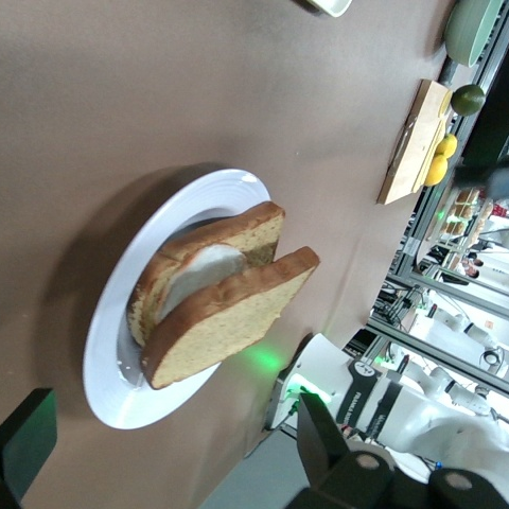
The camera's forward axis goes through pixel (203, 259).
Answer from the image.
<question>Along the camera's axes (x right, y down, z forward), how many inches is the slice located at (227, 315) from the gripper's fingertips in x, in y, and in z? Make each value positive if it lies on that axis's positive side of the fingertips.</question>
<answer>(1.0, -1.0, 4.4)</answer>
